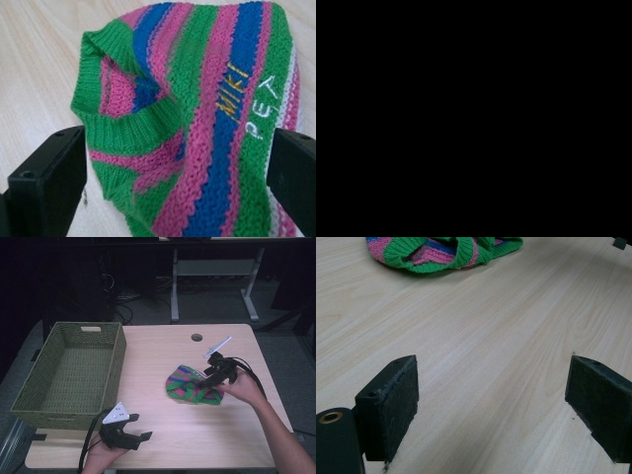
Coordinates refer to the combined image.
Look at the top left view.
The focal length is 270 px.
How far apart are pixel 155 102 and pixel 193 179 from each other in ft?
0.211

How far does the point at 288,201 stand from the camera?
0.086m

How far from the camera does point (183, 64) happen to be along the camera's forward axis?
0.143 metres

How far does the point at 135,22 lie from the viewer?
0.571ft

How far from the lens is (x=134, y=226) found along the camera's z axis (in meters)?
0.158

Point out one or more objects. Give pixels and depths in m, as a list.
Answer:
- knit (198, 135): 0.124 m

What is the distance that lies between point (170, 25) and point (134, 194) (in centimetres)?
10.2

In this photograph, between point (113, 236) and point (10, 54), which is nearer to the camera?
point (113, 236)

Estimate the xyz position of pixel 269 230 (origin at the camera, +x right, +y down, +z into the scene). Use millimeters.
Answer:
(44, 44, 106)

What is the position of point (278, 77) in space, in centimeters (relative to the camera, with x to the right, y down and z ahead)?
(6.3, -2.2, 14.4)

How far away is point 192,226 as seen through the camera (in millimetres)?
111

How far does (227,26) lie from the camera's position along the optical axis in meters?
0.160

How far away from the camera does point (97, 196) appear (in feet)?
0.561

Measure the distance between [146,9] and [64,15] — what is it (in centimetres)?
7.6

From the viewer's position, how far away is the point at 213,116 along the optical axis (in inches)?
5.07

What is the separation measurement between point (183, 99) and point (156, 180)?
41 millimetres

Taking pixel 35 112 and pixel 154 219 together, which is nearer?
pixel 154 219
